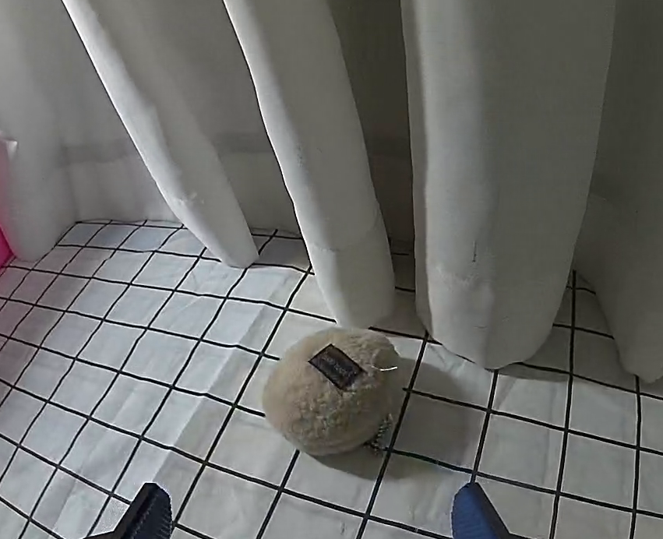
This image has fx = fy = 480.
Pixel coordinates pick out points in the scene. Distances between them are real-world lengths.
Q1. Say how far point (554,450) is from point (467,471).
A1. I'd say 5.2 cm.

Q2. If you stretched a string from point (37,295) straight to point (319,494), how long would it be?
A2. roughly 32.2 cm

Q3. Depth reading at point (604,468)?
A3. 21.4 cm, roughly.

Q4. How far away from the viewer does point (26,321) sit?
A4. Point (26,321) sits about 35.8 cm away.

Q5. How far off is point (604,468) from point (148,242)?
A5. Close to 39.1 cm.

